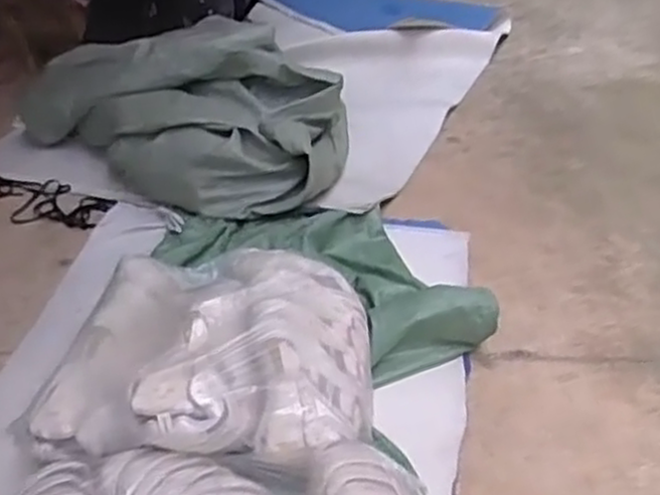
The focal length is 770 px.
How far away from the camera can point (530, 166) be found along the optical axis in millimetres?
1643

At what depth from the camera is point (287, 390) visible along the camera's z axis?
1.032m

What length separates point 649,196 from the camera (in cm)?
169.3

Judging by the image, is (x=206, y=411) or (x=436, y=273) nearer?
(x=206, y=411)

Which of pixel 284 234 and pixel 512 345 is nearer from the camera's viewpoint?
pixel 512 345

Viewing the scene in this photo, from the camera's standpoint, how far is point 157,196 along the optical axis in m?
1.647

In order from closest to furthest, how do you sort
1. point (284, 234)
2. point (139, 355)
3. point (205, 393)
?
point (205, 393) → point (139, 355) → point (284, 234)

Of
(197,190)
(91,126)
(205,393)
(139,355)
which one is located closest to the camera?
(205,393)

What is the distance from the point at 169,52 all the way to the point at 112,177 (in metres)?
0.307

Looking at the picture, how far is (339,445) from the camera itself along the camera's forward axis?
0.970m

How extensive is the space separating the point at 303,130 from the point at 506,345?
1.913 feet

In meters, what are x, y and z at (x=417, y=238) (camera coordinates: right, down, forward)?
(0.179, -0.018, 1.573)

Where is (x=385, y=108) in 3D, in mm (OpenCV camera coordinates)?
(144, -359, 1969)

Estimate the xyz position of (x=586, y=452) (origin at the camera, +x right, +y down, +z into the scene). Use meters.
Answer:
(0.362, 0.290, 1.072)

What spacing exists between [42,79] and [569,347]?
1.429m

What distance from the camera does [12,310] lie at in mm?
1441

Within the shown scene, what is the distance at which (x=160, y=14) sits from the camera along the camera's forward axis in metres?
2.270

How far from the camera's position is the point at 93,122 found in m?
1.858

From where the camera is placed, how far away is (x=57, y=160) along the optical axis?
6.114 ft

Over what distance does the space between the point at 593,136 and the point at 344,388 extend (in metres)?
1.198

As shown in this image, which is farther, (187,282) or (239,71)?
(239,71)

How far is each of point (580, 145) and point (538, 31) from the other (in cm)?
56.6

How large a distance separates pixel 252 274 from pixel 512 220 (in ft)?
1.939
